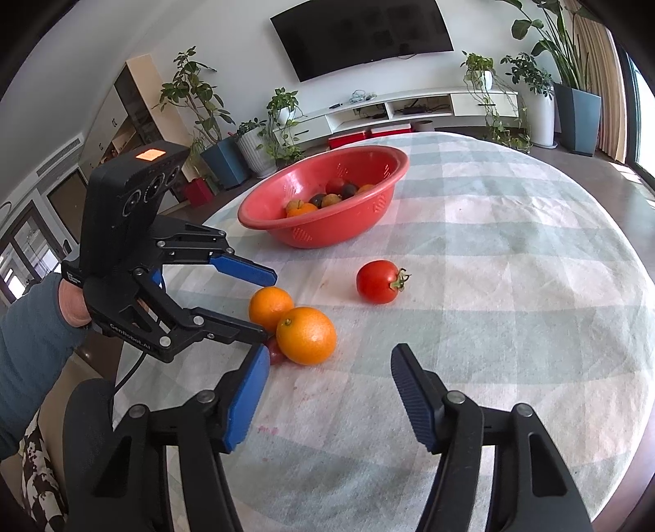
Find the distance between pixel (346, 404) and the camera.
~0.140 meters

which of pixel (510, 361) and pixel (455, 207) does the camera see from farther away
pixel (455, 207)

Of pixel (303, 234) and pixel (132, 321), which sits deeper in the scene?
pixel (303, 234)

Identify the one closer to the camera: pixel (464, 111) or pixel (222, 336).
pixel (222, 336)

